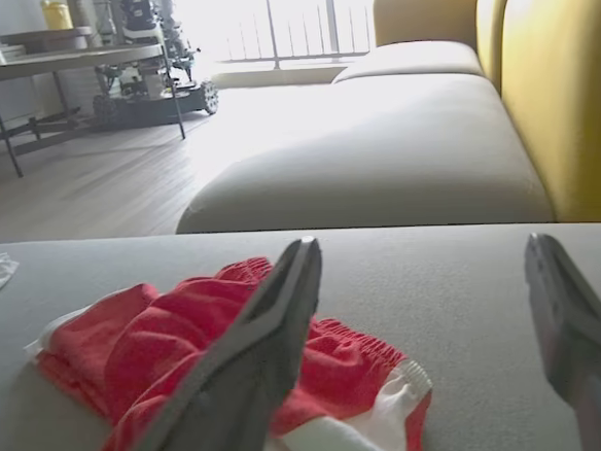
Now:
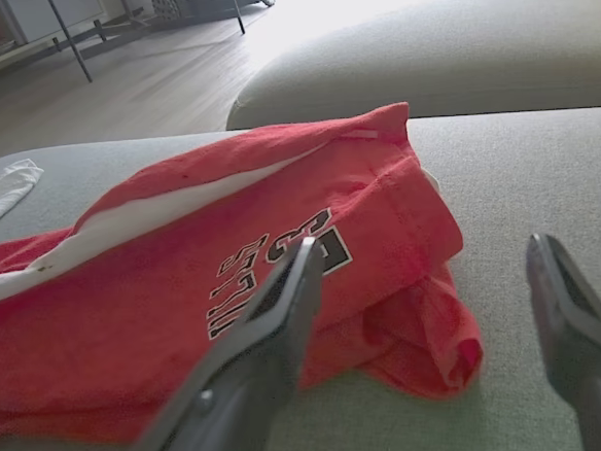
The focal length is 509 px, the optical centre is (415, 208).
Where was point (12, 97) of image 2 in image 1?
out of view
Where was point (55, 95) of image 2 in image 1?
out of view
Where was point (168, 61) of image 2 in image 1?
[104, 161]
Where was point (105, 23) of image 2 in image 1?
[40, 120]
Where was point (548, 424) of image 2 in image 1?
[430, 435]
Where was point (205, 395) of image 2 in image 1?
on the gripper
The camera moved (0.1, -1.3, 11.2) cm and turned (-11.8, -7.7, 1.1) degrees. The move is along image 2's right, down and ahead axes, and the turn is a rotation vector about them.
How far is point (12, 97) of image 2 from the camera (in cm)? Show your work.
In image 1: out of view, so can't triangulate
Depth by eye: about 218.5 cm
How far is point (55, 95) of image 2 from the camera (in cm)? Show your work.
In image 1: out of view, so can't triangulate
Depth by eye: about 211.0 cm
